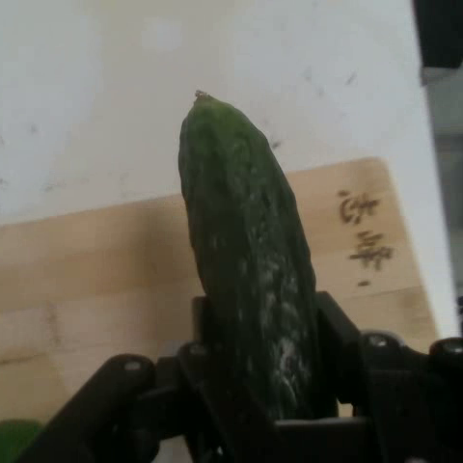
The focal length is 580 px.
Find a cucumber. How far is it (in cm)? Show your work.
Position in the image: (257, 275)
Edges: (197, 270), (306, 243)
Size in the image = sqrt((306 - 197)^2 + (270 - 243)^2) = 112 px
True size ≈ 3.2 cm
Distance = focal length * true size / size in the image = 580 * 3.2 / 112 = 16.6 cm
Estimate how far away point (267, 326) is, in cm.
14.7
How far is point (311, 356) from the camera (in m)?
0.148
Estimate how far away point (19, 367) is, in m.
0.287
